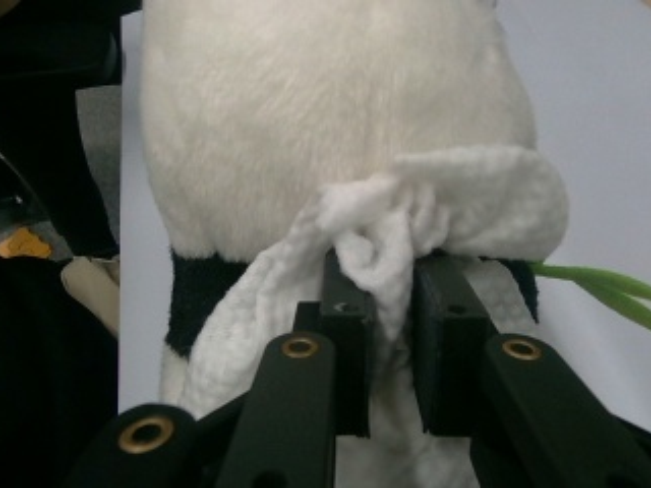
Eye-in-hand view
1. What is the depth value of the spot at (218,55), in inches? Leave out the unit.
5.0
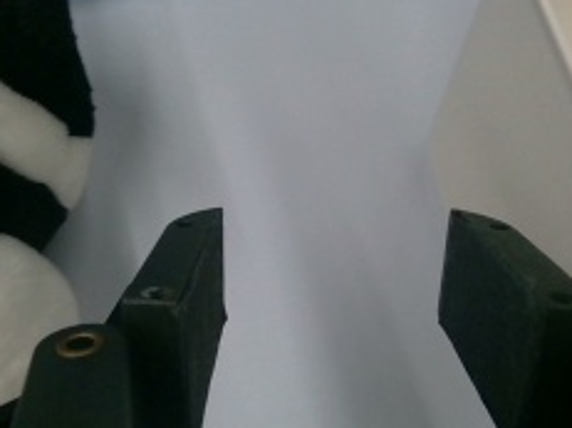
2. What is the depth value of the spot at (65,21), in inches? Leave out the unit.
7.8
